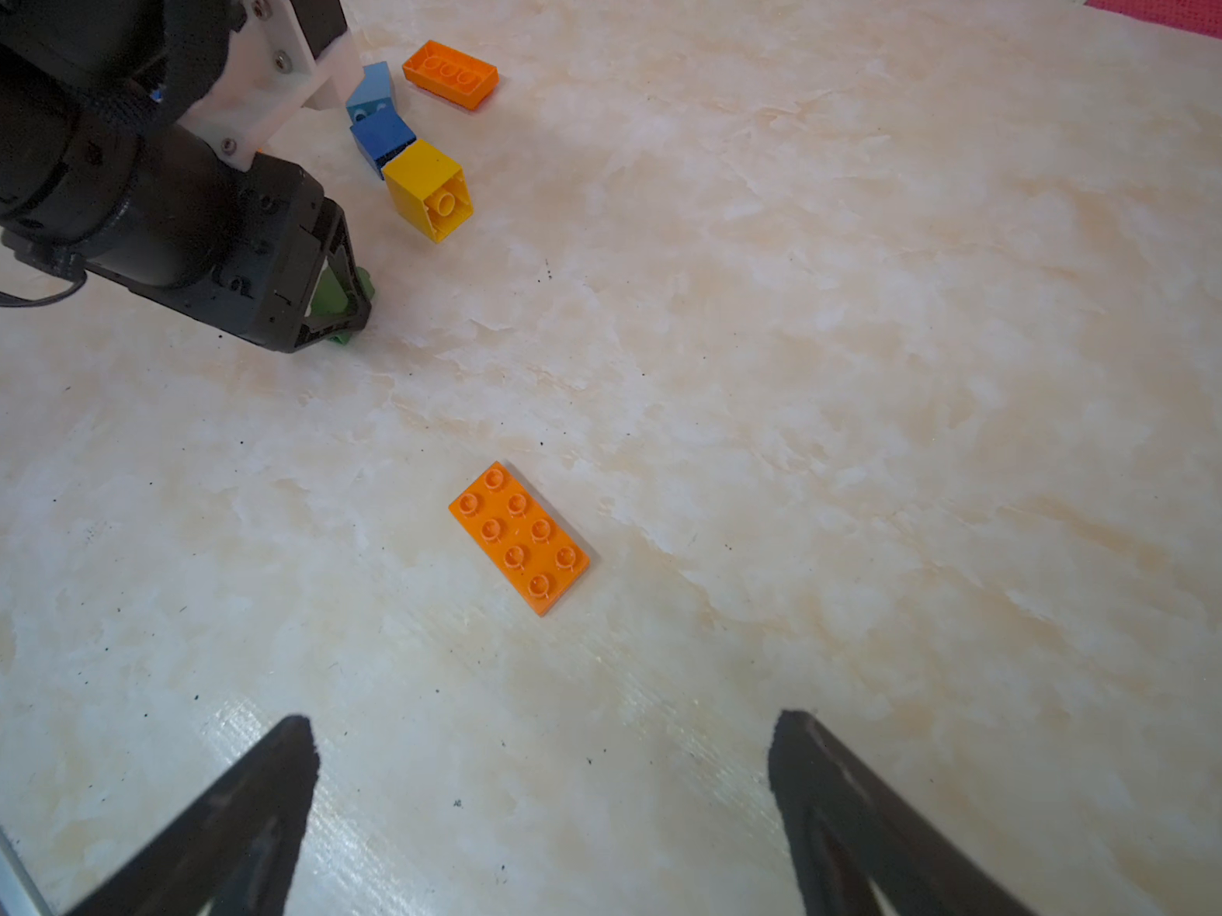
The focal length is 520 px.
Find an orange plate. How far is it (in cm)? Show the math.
Position in the image: (532, 551)
Edge pixels: (470, 486), (566, 589)
Size in pixels = sqrt((566 - 470)^2 + (589 - 486)^2) = 141 px
Physical size ≈ 6.4 cm
Depth = focal length * physical size / size in pixels = 520 * 6.4 / 141 = 23.6 cm
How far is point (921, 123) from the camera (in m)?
0.327
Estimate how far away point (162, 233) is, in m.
0.171
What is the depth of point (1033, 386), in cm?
25.3
